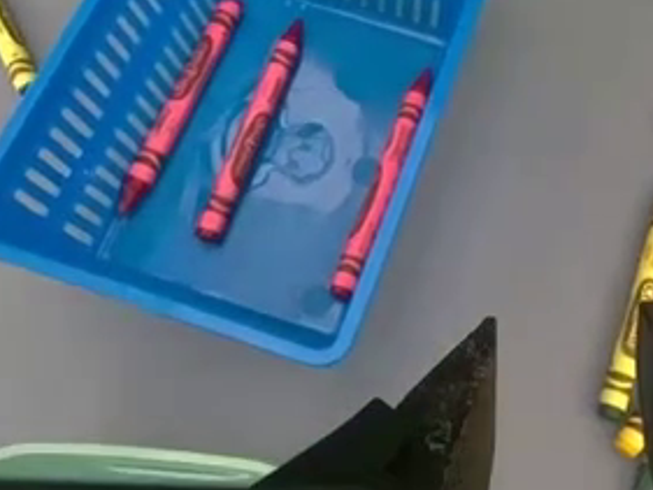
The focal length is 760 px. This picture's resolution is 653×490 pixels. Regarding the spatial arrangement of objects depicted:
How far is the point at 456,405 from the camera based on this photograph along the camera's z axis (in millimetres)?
72

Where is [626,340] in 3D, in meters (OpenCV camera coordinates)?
(0.099, 0.032, 0.238)

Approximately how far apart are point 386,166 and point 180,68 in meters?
0.085

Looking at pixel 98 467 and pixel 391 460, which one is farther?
pixel 98 467

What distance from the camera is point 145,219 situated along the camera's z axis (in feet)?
0.898

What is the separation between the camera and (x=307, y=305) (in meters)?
0.258

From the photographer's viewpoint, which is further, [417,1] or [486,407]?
[417,1]

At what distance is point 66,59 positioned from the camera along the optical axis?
0.768 feet

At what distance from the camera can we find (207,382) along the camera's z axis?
25.7 centimetres

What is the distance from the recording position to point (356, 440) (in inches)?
2.64

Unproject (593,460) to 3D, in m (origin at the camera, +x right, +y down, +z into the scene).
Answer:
(0.086, 0.070, 0.234)

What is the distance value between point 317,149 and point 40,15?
0.121m

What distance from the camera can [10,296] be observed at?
273 millimetres

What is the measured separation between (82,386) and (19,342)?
0.086 ft

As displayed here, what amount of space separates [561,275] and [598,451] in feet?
0.197

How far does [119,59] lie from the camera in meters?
0.254

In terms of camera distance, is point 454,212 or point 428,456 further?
point 454,212
